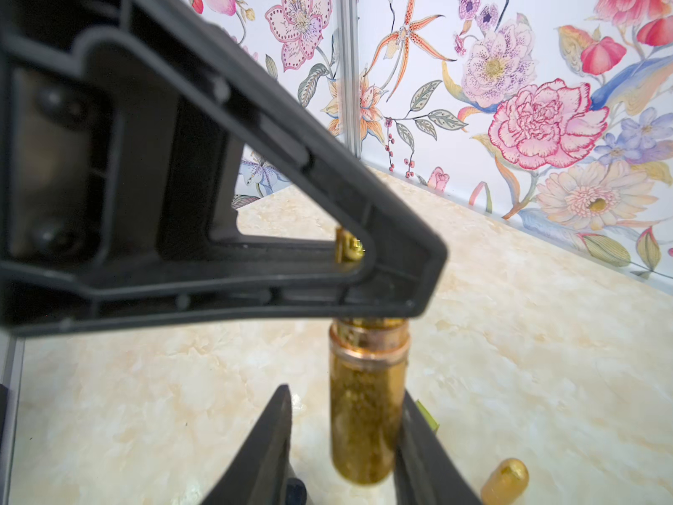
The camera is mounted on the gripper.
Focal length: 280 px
Input: The surface at [587, 26] — depth?
Output: ~35.9 cm
Input: Is a loose gold cap visible? Reply YES or NO.
Output: YES
